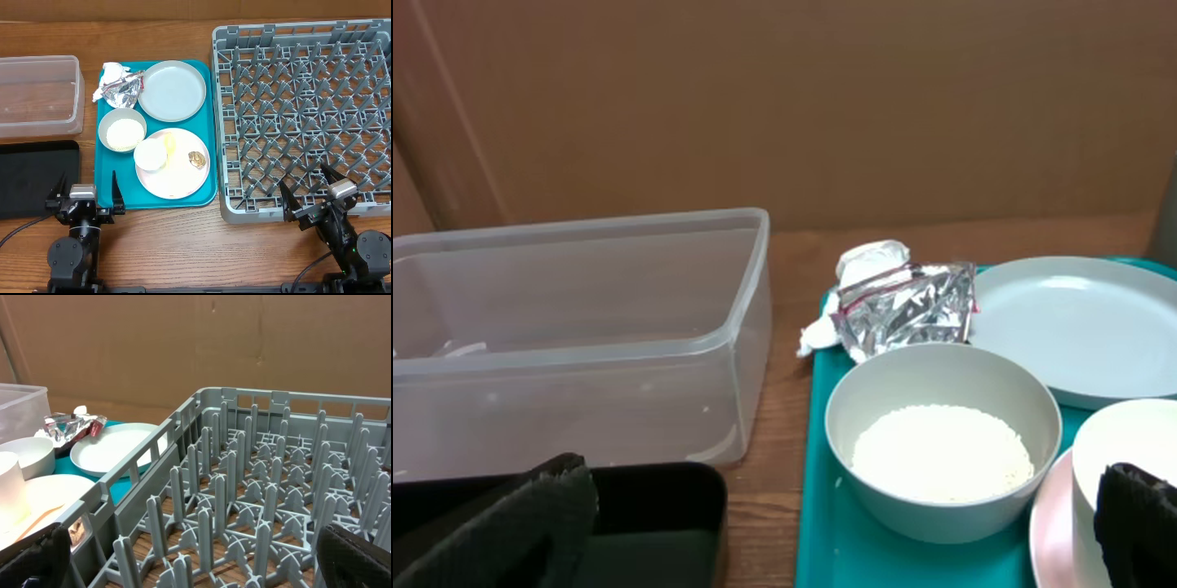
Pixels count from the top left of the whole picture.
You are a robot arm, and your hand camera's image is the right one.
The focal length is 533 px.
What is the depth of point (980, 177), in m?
0.593
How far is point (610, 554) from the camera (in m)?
0.271
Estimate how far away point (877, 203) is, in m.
0.615
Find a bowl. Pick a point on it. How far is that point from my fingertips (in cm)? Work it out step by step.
Where the fingertips would meet: pixel (841, 483), depth ≈ 9.5 cm
Bowl: pixel (944, 440), depth ≈ 30.5 cm
Forward = object depth - fingertip depth = 30.5 - 9.5 = 21.0 cm
Right of the fingertips ≈ 5.7 cm
Down from the fingertips ≈ 5.0 cm
Total distance = √(forward² + right² + down²) = √(21.0² + 5.7² + 5.0²) = 22.3 cm
